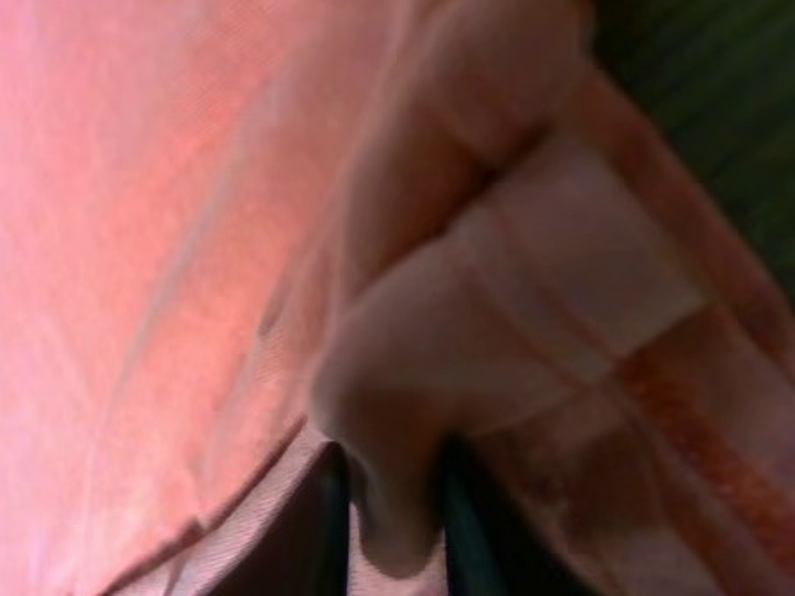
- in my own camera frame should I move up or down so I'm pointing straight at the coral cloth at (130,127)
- up
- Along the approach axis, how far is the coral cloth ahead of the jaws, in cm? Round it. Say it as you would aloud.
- five centimetres
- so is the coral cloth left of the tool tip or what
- yes
